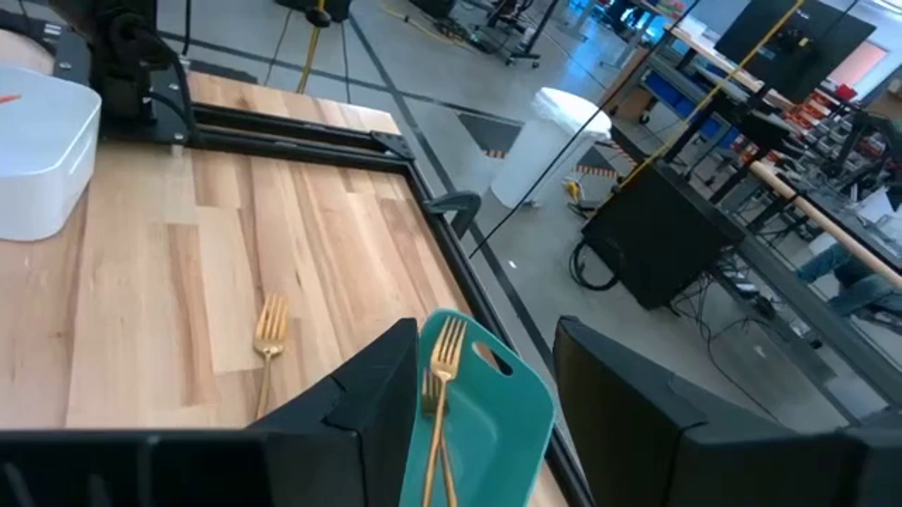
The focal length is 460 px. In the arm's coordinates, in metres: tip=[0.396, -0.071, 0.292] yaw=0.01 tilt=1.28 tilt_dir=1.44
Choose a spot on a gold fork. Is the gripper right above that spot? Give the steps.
Gold fork: pixel (274, 316)
Spot straight below the gripper: below the image
Offset right in the image: about -0.061 m
Offset up in the image: about 0.232 m
Image right, in the arm's axes = (cos(yaw), sin(yaw)) = (cos(0.01), sin(0.01)) = (1.000, 0.010)
Image up, in the arm's axes = (-sin(yaw), cos(yaw)) = (-0.010, 1.000)
Move = offset right * image right + offset up * image up = -0.061 * (1.000, 0.010) + 0.232 * (-0.010, 1.000) = (-0.063, 0.231) m
Goal = tip + move = (0.396, -0.071) + (-0.063, 0.231) = (0.333, 0.160) m
Length of the move = sqrt((-0.063)^2 + 0.231^2) = 0.239 m
Lined up (within 0.02 m)? 0.239 >= 0.02, so no
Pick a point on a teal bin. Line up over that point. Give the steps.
Teal bin: pixel (499, 421)
Spot straight below the gripper: below the image
Offset right in the image: about 0.176 m
Offset up in the image: about 0.174 m
Image right, in the arm's axes = (cos(yaw), sin(yaw)) = (cos(0.01), sin(0.01)) = (1.000, 0.010)
Image up, in the arm's axes = (-sin(yaw), cos(yaw)) = (-0.010, 1.000)
Move = offset right * image right + offset up * image up = 0.176 * (1.000, 0.010) + 0.174 * (-0.010, 1.000) = (0.174, 0.176) m
Goal = tip + move = (0.396, -0.071) + (0.174, 0.176) = (0.570, 0.105) m
Length of the move = sqrt(0.174^2 + 0.176^2) = 0.247 m
Lined up before the move (within 0.02 m)? 0.247 >= 0.02, so no
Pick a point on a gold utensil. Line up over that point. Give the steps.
Gold utensil: pixel (446, 351)
Spot straight below the gripper: below the image
Offset right in the image: about 0.099 m
Offset up in the image: about 0.208 m
Image right, in the arm's axes = (cos(yaw), sin(yaw)) = (cos(0.01), sin(0.01)) = (1.000, 0.010)
Image up, in the arm's axes = (-sin(yaw), cos(yaw)) = (-0.010, 1.000)
Move = offset right * image right + offset up * image up = 0.099 * (1.000, 0.010) + 0.208 * (-0.010, 1.000) = (0.097, 0.209) m
Goal = tip + move = (0.396, -0.071) + (0.097, 0.209) = (0.493, 0.138) m
Length of the move = sqrt(0.097^2 + 0.209^2) = 0.230 m
Lined up before the move (within 0.02 m)? 0.230 >= 0.02, so no
